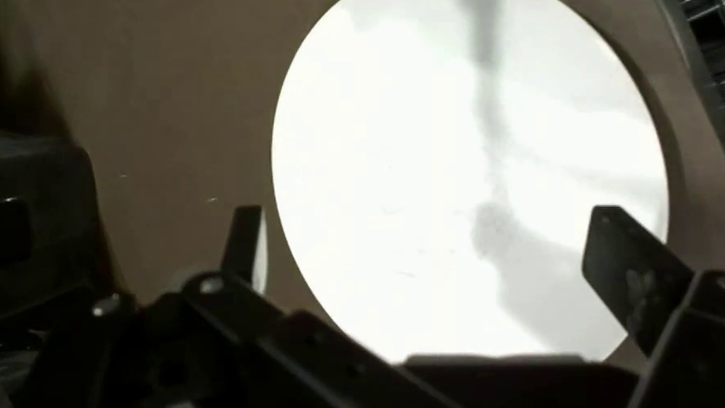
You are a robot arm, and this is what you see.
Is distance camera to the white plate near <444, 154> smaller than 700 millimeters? Yes
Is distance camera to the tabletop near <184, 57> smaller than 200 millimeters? No
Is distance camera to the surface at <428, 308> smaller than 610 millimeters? Yes
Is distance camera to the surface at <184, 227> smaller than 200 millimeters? No
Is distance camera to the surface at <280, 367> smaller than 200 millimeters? Yes
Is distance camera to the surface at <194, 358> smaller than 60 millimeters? No
